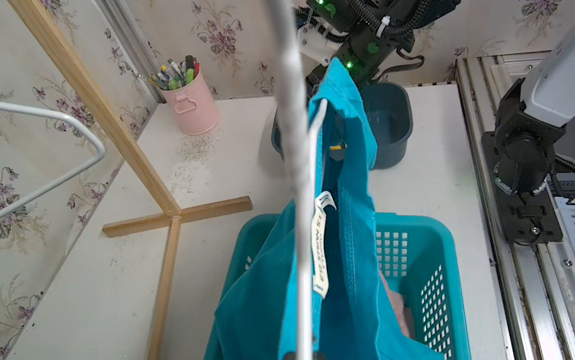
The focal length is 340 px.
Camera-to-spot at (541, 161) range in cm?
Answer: 44.0 centimetres
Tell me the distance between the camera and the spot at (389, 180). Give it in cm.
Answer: 58.5 centimetres
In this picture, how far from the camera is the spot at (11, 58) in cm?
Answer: 60.3 centimetres
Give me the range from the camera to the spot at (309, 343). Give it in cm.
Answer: 8.1 centimetres
